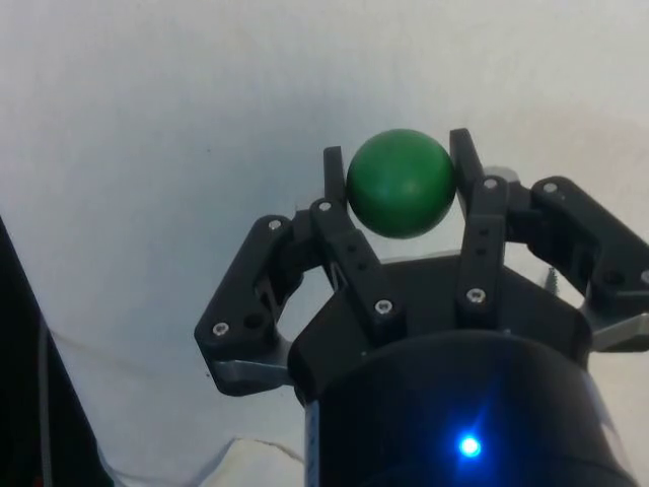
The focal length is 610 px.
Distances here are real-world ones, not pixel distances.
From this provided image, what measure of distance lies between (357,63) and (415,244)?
131 millimetres

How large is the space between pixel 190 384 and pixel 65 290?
13.2cm

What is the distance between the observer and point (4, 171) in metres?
0.406

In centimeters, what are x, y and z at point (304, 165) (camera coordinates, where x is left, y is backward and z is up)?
(1.4, -38.7, 5.6)

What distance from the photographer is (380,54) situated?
1.110 feet

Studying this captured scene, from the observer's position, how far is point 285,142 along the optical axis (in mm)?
377

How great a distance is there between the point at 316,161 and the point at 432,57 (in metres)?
0.093

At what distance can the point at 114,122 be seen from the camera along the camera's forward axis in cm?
37.7

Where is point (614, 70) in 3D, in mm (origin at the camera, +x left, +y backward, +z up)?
(-155, -336, 99)

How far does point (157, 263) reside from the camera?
447mm

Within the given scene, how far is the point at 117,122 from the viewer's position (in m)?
0.377

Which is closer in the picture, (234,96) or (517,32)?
(517,32)

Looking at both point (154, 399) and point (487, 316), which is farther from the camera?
point (154, 399)

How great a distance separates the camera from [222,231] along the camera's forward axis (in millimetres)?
425

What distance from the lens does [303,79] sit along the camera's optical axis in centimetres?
35.1

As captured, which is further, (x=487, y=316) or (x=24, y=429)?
(x=24, y=429)

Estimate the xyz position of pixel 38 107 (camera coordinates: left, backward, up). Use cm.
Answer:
(17.3, -37.4, 8.9)

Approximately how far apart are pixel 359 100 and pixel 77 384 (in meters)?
0.362

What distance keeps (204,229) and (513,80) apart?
0.719 feet

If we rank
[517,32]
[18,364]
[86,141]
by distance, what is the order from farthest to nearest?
[18,364] > [86,141] > [517,32]

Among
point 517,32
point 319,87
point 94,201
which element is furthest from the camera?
point 94,201

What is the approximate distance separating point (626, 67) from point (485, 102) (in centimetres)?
7.4

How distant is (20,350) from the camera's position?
514mm
